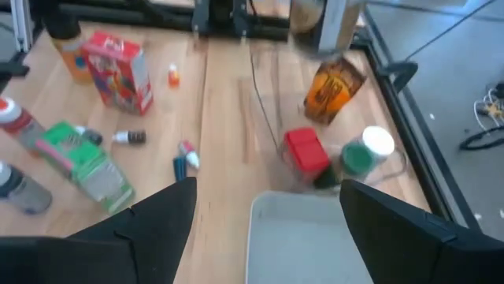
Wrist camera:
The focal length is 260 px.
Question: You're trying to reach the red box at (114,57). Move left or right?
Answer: left

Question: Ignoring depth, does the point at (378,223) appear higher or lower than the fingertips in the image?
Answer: lower

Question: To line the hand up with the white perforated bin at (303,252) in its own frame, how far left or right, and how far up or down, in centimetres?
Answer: 6.4 centimetres right, 21.2 centimetres down

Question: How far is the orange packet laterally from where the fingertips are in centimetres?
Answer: 13.7 centimetres right

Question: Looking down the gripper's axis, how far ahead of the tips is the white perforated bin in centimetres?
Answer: about 18.6 centimetres

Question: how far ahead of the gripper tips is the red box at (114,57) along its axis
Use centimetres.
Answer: about 27.1 centimetres

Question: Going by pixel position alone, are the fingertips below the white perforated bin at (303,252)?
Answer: no

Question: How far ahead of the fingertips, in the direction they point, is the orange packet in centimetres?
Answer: about 33.9 centimetres

